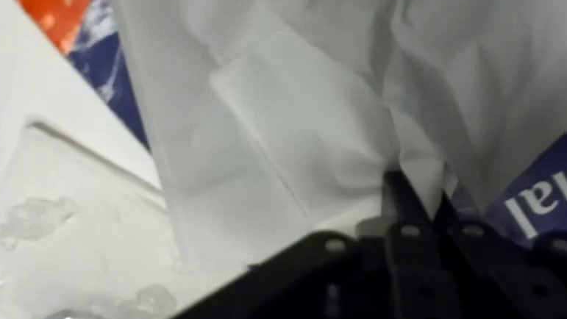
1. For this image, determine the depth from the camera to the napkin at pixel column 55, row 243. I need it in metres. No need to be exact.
Around 0.24m.
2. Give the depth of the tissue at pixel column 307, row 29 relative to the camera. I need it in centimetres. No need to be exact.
I'd say 15cm.
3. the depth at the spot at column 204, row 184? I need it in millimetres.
178mm, roughly.
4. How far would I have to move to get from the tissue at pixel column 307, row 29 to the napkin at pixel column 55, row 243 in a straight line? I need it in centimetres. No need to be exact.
roughly 16cm
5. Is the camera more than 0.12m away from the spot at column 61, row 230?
yes
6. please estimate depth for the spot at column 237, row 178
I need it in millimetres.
Around 174mm.
